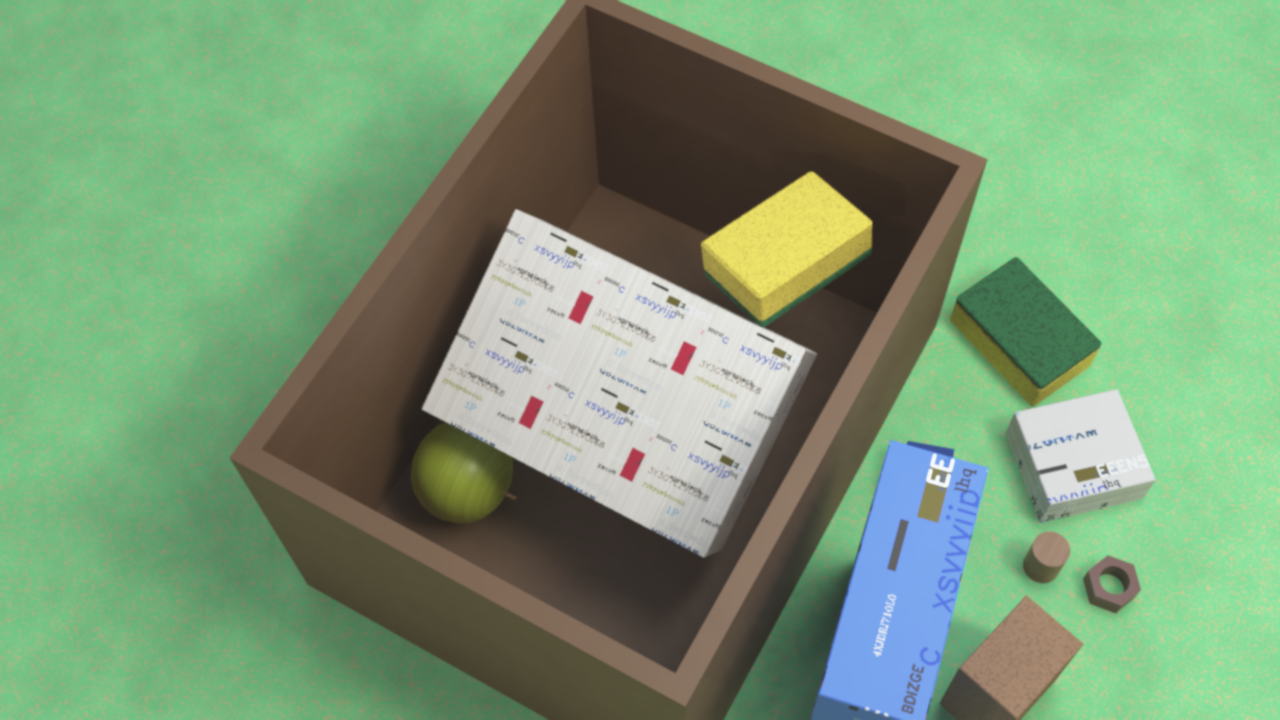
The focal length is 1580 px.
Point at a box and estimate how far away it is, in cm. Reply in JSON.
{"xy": [618, 383], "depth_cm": 101.8}
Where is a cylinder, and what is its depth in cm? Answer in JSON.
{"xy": [1046, 557], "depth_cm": 107.2}
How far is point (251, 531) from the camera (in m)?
1.13
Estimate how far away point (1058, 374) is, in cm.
113.4
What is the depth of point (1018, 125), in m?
1.28
